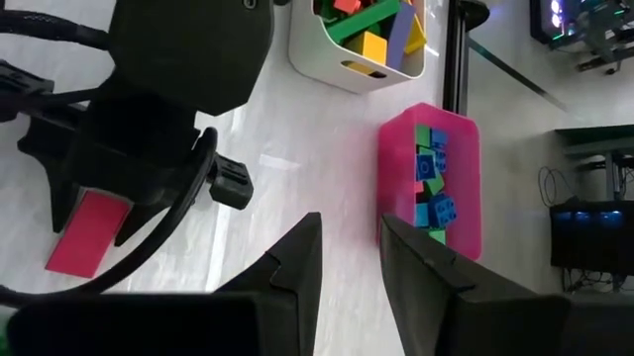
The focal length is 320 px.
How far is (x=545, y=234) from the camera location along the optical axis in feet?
7.568

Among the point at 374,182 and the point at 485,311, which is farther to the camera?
the point at 374,182

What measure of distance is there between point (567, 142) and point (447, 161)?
2.897 meters

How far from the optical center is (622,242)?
6.609 ft

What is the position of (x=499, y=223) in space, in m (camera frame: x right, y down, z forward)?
(1.170, 0.294, 2.021)

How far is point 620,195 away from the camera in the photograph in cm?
242.0

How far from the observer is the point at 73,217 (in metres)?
0.236

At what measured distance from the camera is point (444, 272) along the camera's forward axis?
66mm

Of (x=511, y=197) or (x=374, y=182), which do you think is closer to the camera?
(x=374, y=182)

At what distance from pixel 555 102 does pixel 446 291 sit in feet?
10.866

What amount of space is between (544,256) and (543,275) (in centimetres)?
13.3

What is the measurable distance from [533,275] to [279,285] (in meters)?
2.658

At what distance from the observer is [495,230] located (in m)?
1.993

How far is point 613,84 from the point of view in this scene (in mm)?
3359

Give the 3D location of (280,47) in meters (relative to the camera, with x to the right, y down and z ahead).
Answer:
(-0.038, -0.146, 0.360)

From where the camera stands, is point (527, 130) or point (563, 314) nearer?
point (563, 314)

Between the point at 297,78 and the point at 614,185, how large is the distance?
3124 millimetres

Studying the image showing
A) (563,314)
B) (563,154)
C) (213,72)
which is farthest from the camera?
(563,154)

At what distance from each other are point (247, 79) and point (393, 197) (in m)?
0.285

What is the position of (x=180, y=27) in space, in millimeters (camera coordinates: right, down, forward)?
(-50, -56, 118)

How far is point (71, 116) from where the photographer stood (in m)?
0.195

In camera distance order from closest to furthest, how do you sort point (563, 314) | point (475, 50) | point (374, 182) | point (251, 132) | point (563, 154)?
point (563, 314) < point (251, 132) < point (374, 182) < point (475, 50) < point (563, 154)

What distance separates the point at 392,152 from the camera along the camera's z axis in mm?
392
